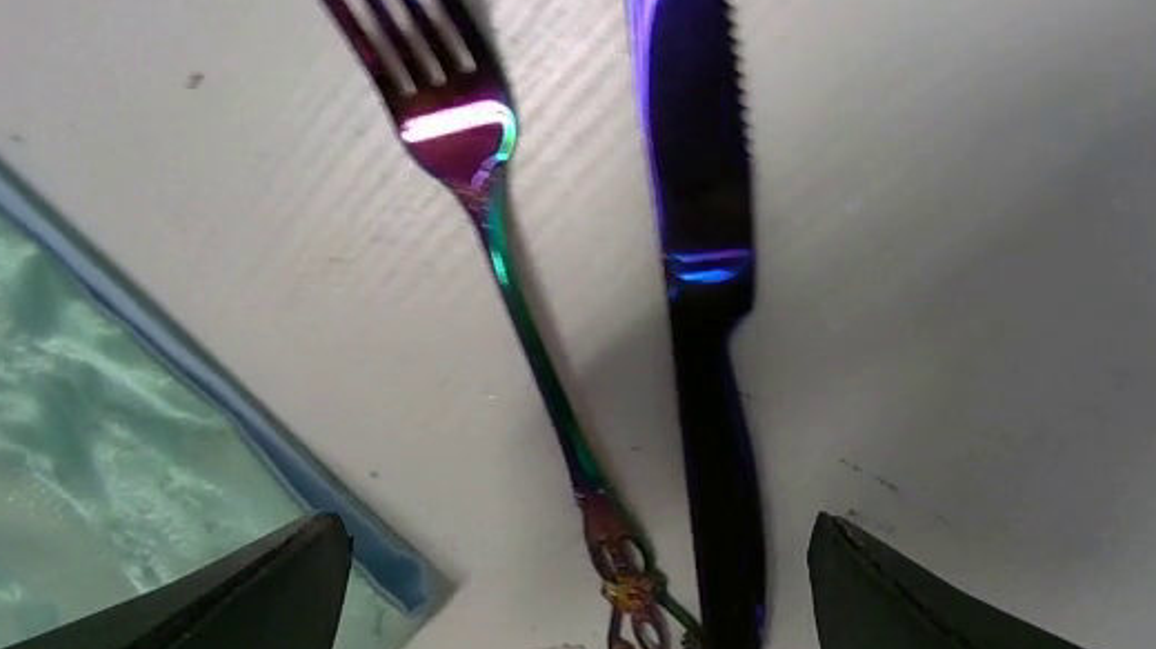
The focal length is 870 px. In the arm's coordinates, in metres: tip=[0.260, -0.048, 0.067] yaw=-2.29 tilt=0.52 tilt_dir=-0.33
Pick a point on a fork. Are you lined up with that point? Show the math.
Fork: pixel (447, 98)
Where the gripper would land: (639, 417)
Error right in the picture ≈ -0.040 m
Error up in the picture ≈ 0.069 m
Picture right, in the arm's axes = (cos(yaw), sin(yaw)) = (cos(-2.29), sin(-2.29)) = (-0.659, -0.752)
Picture up, in the arm's axes = (-sin(yaw), cos(yaw)) = (0.752, -0.659)
Move = error right * picture right + error up * picture up = -0.040 * (-0.659, -0.752) + 0.069 * (0.752, -0.659) = (0.078, -0.015) m
Goal = tip + move = (0.260, -0.048) + (0.078, -0.015) = (0.338, -0.063) m
Length of the move = sqrt(0.078^2 + (-0.015)^2) = 0.079 m
Lined up (within 0.02 m)? 0.079 >= 0.02, so no
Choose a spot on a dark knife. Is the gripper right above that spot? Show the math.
Dark knife: pixel (681, 25)
Where the gripper would land: (639, 417)
Error right in the picture ≈ 0.008 m
Error up in the picture ≈ 0.082 m
Picture right, in the arm's axes = (cos(yaw), sin(yaw)) = (cos(-2.29), sin(-2.29)) = (-0.659, -0.752)
Picture up, in the arm's axes = (-sin(yaw), cos(yaw)) = (0.752, -0.659)
Move = error right * picture right + error up * picture up = 0.008 * (-0.659, -0.752) + 0.082 * (0.752, -0.659) = (0.056, -0.060) m
Goal = tip + move = (0.260, -0.048) + (0.056, -0.060) = (0.316, -0.108) m
Length of the move = sqrt(0.056^2 + (-0.060)^2) = 0.082 m
Lined up (within 0.02 m)? 0.082 >= 0.02, so no
